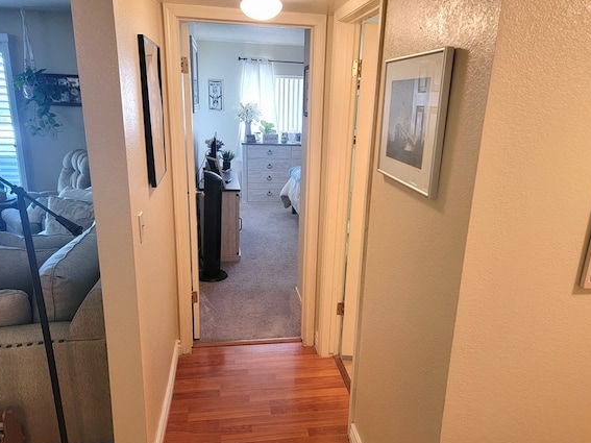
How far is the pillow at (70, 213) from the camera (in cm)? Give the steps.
Edges: (45, 217), (94, 217)
Physical size ≈ 32.9 cm
Apparent size = 94 - 45 = 49 px
Focal length ≈ 430 px
Distance = focal length × physical size / apparent size = 430 × 32.9 / 49 = 288.7 cm
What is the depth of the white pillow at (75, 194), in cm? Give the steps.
Edges: (59, 193), (92, 199)
Physical size ≈ 27.7 cm
Apparent size = √((92 - 59)² + (199 - 193)²) = 34 px
Distance = focal length × physical size / apparent size = 430 × 27.7 / 34 = 350.3 cm
